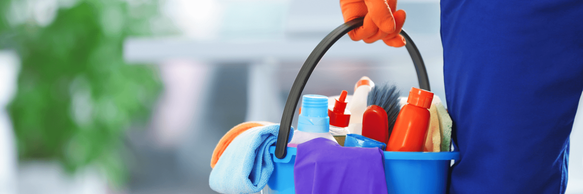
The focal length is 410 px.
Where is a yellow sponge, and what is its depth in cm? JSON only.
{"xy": [443, 123], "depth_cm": 58.3}
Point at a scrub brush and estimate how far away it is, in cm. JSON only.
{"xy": [381, 112], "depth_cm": 60.5}
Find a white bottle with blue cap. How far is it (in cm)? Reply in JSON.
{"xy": [312, 120], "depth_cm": 58.2}
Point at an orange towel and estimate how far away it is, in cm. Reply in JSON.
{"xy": [232, 137], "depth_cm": 67.2}
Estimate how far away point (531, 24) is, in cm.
48.4
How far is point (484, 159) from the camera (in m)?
0.53
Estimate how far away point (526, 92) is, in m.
0.49
